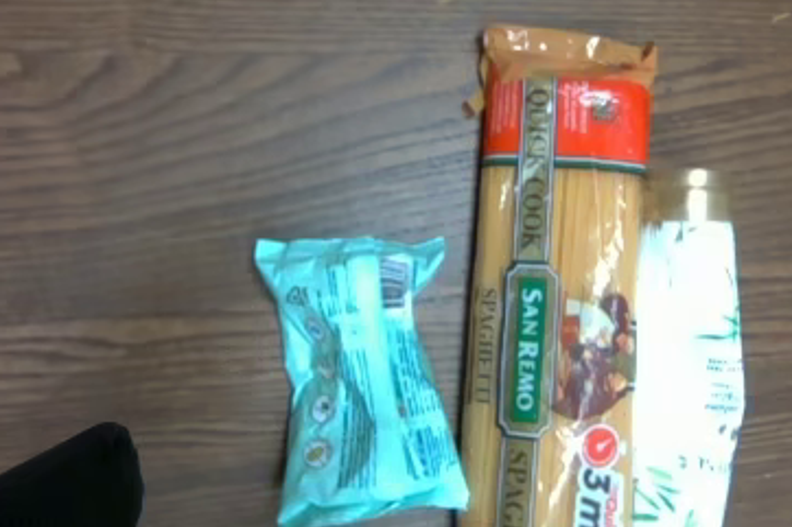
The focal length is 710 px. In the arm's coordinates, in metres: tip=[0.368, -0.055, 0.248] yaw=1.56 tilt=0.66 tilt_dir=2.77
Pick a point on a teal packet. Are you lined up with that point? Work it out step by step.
Teal packet: pixel (373, 451)
Where the gripper would land if lowered straight down: (359, 368)
Offset right in the picture ≈ 0.007 m
Offset up in the picture ≈ -0.035 m
Picture right, in the arm's axes = (cos(yaw), sin(yaw)) = (cos(1.56), sin(1.56)) = (0.011, 1.000)
Picture up, in the arm's axes = (-sin(yaw), cos(yaw)) = (-1.000, 0.011)
Move = offset right × picture right + offset up × picture up = 0.007 × (0.011, 1.000) + (-0.035) × (-1.000, 0.011) = (0.035, 0.007) m
Target = tip + move = (0.368, -0.055) + (0.035, 0.007) = (0.403, -0.048) m
Length of the move = √(0.035² + 0.007²) = 0.036 m
Lined up (within 0.02 m)? 0.036 ≥ 0.02, so no
